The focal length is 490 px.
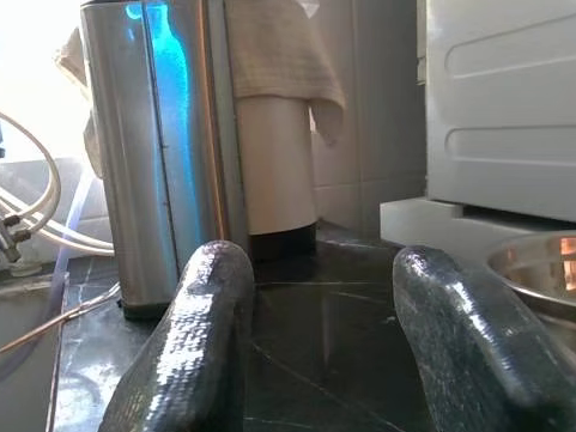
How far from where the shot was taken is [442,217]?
1.786 feet

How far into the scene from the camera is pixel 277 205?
50.5cm

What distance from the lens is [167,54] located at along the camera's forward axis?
35.1 centimetres

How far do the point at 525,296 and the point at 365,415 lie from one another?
3.96 inches

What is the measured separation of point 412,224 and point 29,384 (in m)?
0.48

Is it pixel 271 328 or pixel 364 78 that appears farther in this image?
pixel 364 78

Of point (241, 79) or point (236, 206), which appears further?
point (241, 79)

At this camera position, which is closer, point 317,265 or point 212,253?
point 212,253

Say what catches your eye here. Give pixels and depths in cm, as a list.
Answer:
- steel knife block (164,143): 36.0 cm

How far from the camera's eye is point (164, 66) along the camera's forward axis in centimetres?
35.2

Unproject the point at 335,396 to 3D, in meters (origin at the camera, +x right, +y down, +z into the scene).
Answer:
(0.026, 0.099, 0.257)

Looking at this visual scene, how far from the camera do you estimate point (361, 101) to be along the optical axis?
27.95 inches

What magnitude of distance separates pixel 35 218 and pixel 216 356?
418mm

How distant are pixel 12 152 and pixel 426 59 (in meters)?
0.48

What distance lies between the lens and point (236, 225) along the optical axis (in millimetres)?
388

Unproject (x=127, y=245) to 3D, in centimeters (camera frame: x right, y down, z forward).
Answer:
(-12.8, 2.5, 37.5)

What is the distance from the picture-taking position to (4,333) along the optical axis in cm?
50.0

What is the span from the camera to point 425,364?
0.09 meters
